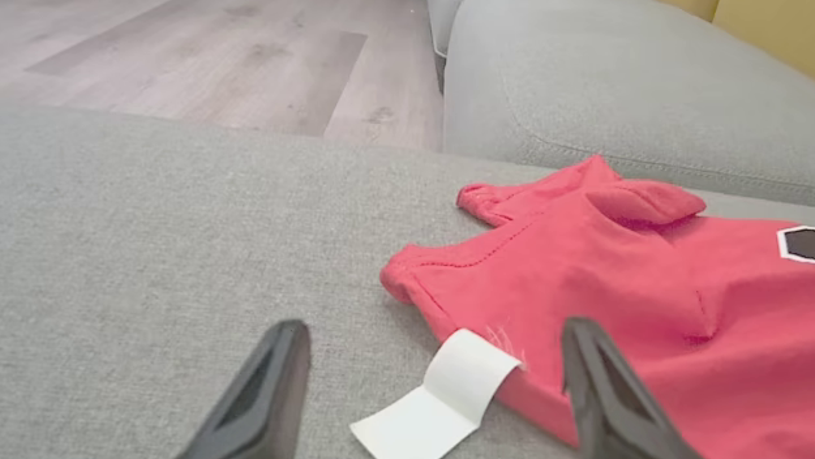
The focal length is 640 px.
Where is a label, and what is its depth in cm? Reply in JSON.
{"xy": [433, 404], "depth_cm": 21.0}
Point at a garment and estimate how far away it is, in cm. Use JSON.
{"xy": [771, 364], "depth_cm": 21.3}
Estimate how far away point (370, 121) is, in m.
1.51
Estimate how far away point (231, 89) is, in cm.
155.0
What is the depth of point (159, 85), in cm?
149.8
